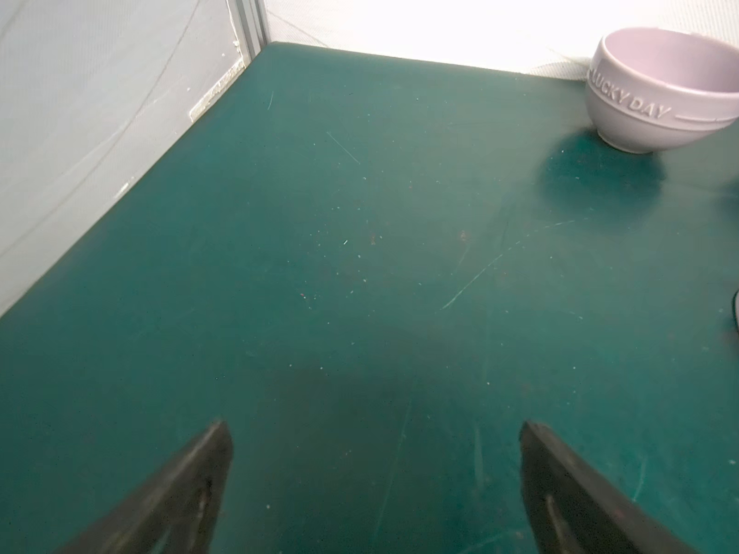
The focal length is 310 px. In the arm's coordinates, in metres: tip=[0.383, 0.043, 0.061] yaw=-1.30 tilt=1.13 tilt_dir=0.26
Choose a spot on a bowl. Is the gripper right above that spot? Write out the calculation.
Bowl: at (667, 105)
Going straight down, the gripper lands at: (375, 468)
Gap right in the picture ≈ 0.209 m
Gap up in the picture ≈ 0.203 m
Picture right, in the arm's axes = (cos(yaw), sin(yaw)) = (cos(-1.30), sin(-1.30)) = (0.267, -0.964)
Picture up, in the arm's axes = (-sin(yaw), cos(yaw)) = (0.964, 0.267)
Move = gap right × picture right + gap up × picture up = 0.209 × (0.267, -0.964) + 0.203 × (0.964, 0.267) = (0.251, -0.147) m
New position = tip + move = (0.383, 0.043) + (0.251, -0.147) = (0.634, -0.104) m
Distance to move = √(0.251² + (-0.147)²) = 0.291 m
Lined up (within 0.02 m)? 0.291 ≥ 0.02, so no
